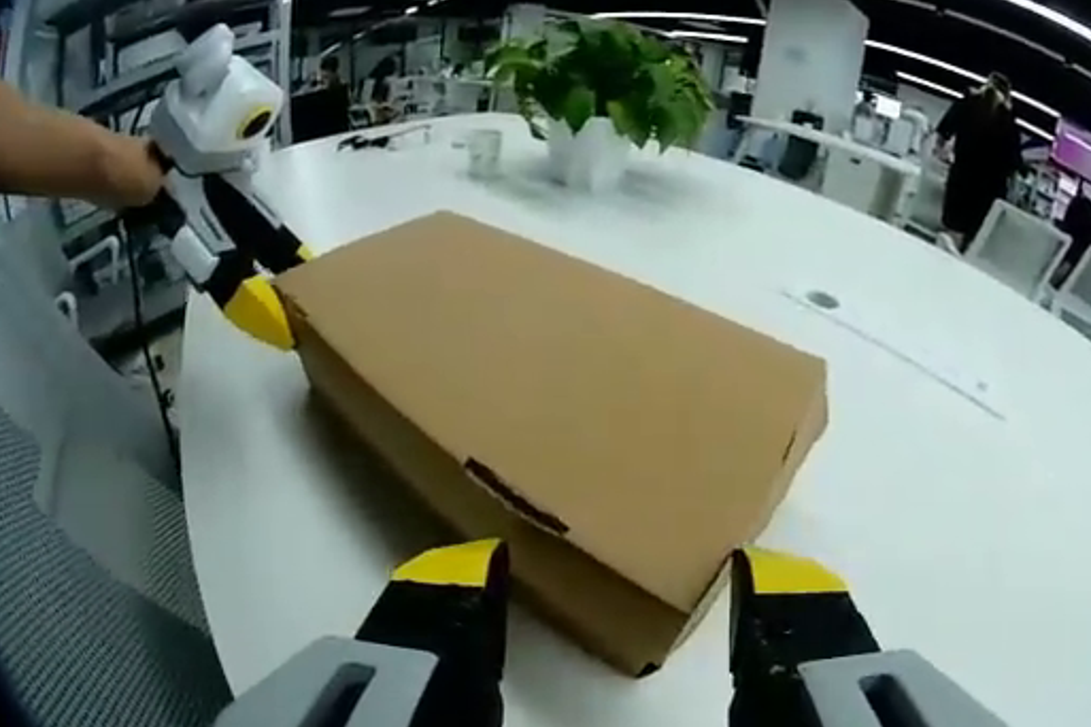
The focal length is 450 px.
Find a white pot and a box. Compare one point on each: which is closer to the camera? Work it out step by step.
White pot: at (590, 158), depth: about 69.5 cm
Box: at (573, 413), depth: about 14.8 cm
Compare the depths: 14.8 < 69.5
Closer to the camera: box
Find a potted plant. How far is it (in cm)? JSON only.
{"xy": [615, 88], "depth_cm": 59.8}
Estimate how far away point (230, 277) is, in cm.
17.6
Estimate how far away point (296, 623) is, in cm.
14.1
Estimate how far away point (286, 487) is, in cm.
20.4
